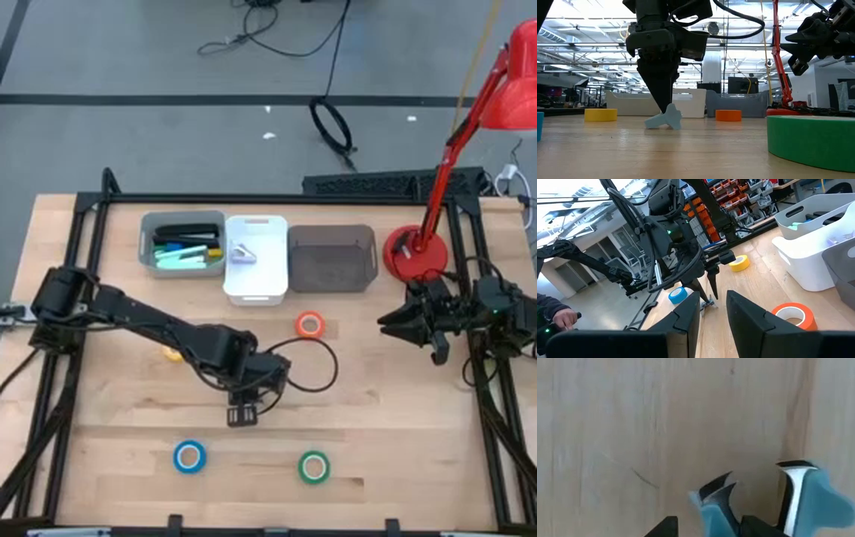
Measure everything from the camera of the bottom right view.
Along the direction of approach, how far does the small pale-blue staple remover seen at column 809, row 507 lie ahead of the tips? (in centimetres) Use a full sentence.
The axial distance from the jaws to the small pale-blue staple remover seen at column 809, row 507 is 1.5 cm.

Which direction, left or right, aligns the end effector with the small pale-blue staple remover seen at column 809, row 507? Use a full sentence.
In the photo, the small pale-blue staple remover seen at column 809, row 507 is found to the right of the gripper.

